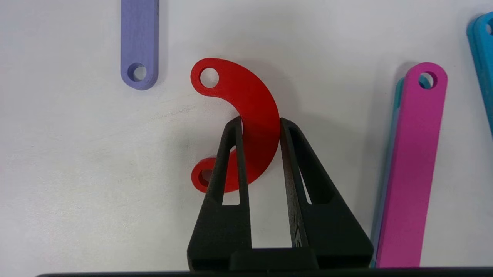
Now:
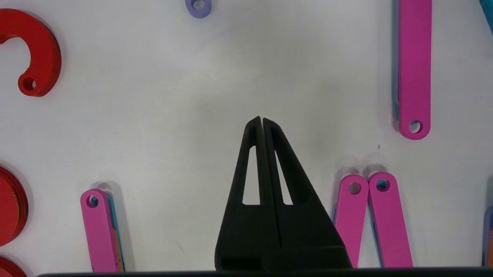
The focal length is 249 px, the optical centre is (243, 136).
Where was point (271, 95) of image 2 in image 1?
hidden
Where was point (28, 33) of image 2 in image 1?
out of view
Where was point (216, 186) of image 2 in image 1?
out of view
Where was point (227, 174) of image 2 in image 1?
out of view
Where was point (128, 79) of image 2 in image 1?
[24, 146]
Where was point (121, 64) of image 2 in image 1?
[18, 124]
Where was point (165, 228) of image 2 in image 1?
out of view
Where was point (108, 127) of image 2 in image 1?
out of view
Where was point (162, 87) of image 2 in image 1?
[68, 168]
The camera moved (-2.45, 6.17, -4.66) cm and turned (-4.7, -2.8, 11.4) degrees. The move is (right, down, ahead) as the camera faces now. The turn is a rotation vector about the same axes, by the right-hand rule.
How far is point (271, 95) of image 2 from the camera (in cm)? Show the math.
In image 1: hidden, so can't triangulate
Depth by eye ≈ 18.6 cm
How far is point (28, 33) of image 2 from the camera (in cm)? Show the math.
In image 1: out of view, so can't triangulate
Depth by eye ≈ 18.5 cm
